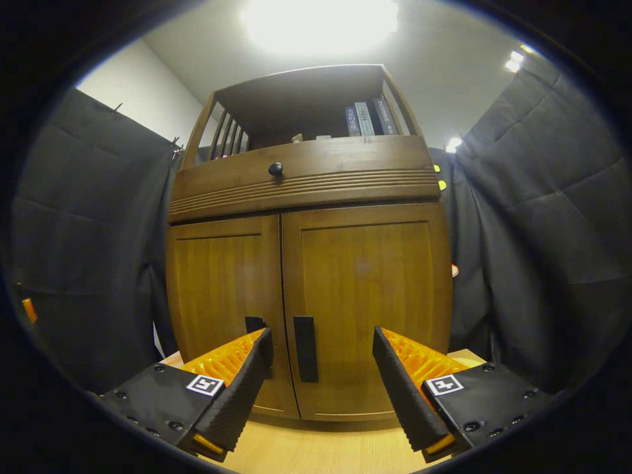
What is the distance between the camera and the round knob at (x=276, y=170)? Report lengths in cm.
34.2
I want to know how far the brown wooden shoe cabinet at (x=310, y=263) is from the camera. Report lengths in cm.
32.2
the spot at pixel (x=396, y=142) vs the spot at pixel (x=382, y=295), which is further away
spot at pixel (x=396, y=142)
what is distance of the spot at pixel (x=323, y=392) to the camera
Report lengths in cm.
28.7
Could you tell me how far apart the brown wooden shoe cabinet at (x=310, y=263) and the round knob at (x=276, y=170) really are? Report lengths in cm.
18.5
Who's farther from the camera here, the spot at pixel (x=162, y=264) or the spot at pixel (x=259, y=149)?
spot at pixel (x=162, y=264)
How far off is the spot at pixel (x=162, y=264) from the spot at pixel (x=259, y=149)? Report lengths in cm.
97.0
